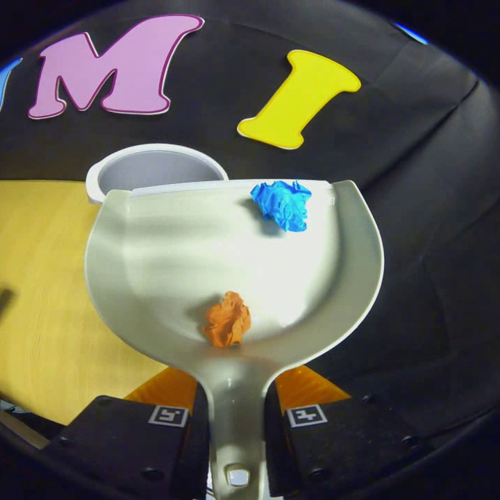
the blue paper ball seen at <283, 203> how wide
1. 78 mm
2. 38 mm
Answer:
2
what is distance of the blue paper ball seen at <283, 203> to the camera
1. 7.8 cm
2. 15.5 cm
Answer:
2
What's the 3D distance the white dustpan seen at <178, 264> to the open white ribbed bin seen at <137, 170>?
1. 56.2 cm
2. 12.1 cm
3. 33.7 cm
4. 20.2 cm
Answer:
3
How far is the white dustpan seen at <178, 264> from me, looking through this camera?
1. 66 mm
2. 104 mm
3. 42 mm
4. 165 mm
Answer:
4
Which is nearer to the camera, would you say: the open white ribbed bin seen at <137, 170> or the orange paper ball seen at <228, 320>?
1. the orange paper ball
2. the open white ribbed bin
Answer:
1
